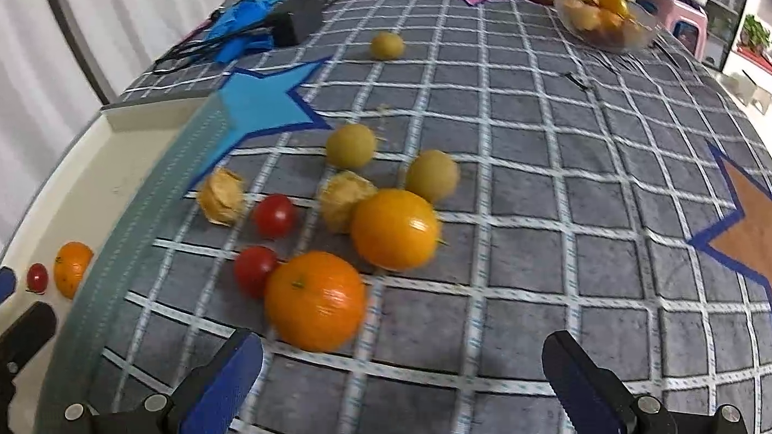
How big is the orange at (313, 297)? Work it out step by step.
Physical size ≈ 3.6 cm
Endpoints: (288, 261), (345, 341)
Size in pixels = √((345 - 288)² + (341 - 261)²) = 98 px
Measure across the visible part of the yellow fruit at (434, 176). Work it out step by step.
Physical size ≈ 2.4 cm
Endpoints: (411, 163), (456, 188)
Size in pixels = √((456 - 411)² + (188 - 163)²) = 51 px
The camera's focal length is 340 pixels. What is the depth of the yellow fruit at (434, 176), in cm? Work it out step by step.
Distance from the camera = focal length · physical size / size in pixels = 340 · 2.4 / 51 = 16.0 cm
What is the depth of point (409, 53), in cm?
26.2
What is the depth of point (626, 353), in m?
0.12
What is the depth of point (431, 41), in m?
0.27
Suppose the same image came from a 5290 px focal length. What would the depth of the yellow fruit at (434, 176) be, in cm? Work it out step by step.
Distance from the camera = focal length · physical size / size in pixels = 5290 · 2.4 / 51 = 248.9 cm
